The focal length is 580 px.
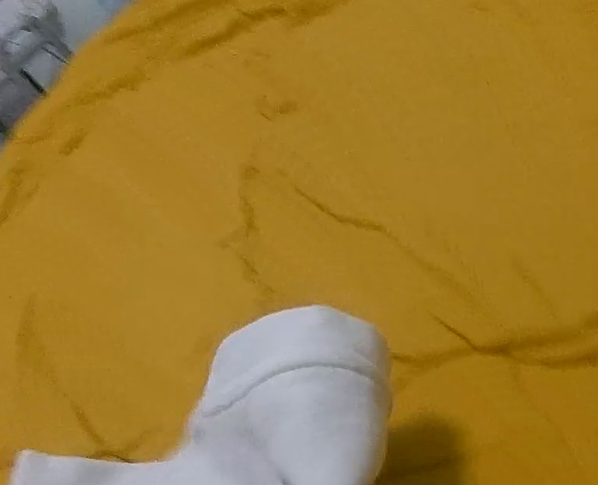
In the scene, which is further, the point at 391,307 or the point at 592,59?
the point at 592,59

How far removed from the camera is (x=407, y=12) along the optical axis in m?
0.546

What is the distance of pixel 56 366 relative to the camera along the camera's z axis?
42.3 cm

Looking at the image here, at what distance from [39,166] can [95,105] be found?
0.540 feet

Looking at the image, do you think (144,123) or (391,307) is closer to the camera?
(391,307)

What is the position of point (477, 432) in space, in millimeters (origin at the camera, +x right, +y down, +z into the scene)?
(66, 69, 200)

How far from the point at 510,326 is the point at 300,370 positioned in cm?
11.7

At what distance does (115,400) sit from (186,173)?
0.856 feet

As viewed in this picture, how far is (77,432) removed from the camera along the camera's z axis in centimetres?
34.8

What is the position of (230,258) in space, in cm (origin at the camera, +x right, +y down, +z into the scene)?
(-4.6, 1.0, 39.3)

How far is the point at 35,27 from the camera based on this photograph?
1.807 metres

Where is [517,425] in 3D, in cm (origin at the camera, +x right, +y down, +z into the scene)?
(7.9, 6.4, 19.2)

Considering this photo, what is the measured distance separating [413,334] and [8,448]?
32.0cm

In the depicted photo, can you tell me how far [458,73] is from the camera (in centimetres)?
40.0

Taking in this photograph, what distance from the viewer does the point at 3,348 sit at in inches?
20.22

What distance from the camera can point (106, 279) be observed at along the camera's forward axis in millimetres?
480

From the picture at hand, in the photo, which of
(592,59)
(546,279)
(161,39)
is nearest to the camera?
(546,279)

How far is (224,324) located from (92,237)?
0.289 metres

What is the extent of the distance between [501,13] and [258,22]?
0.519m

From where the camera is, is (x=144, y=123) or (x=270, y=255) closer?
(x=270, y=255)

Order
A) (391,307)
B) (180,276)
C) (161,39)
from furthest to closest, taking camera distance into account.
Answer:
(161,39)
(180,276)
(391,307)

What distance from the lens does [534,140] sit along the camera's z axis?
0.303 m

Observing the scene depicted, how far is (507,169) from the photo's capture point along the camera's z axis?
298mm
